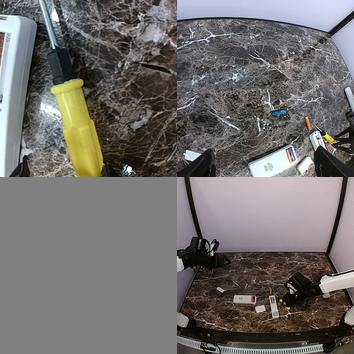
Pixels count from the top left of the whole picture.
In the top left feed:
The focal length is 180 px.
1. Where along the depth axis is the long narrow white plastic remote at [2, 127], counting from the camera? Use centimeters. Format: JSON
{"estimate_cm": 10.7}
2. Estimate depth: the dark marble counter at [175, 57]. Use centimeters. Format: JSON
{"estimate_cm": 9.3}
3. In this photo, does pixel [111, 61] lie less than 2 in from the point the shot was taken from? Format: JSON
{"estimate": false}
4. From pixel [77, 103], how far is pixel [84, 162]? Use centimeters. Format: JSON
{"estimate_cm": 3.6}
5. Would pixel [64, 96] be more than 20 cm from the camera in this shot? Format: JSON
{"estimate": false}
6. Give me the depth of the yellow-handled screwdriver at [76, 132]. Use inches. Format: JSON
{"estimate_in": 3.8}
